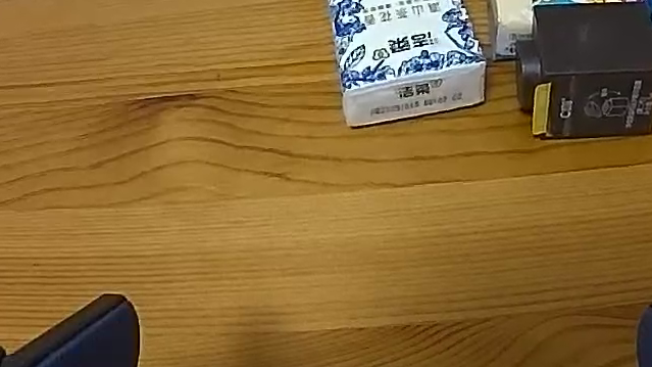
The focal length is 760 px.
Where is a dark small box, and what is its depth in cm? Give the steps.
Position in the image: (591, 70)
Edge pixels: (591, 4), (593, 136)
Size in pixels = √((593 - 591)² + (136 - 4)²) = 132 px
Actual size ≈ 4.3 cm
Depth = focal length · actual size / size in pixels = 760 · 4.3 / 132 = 24.8 cm
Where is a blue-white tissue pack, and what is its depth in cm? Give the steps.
Position in the image: (403, 33)
Edge pixels: (336, 49), (471, 23)
Size in pixels = √((471 - 336)² + (49 - 23)²) = 137 px
Actual size ≈ 4.7 cm
Depth = focal length · actual size / size in pixels = 760 · 4.7 / 137 = 26.1 cm
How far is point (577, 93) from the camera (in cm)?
23.2
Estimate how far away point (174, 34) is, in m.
0.302
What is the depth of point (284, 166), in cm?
25.3
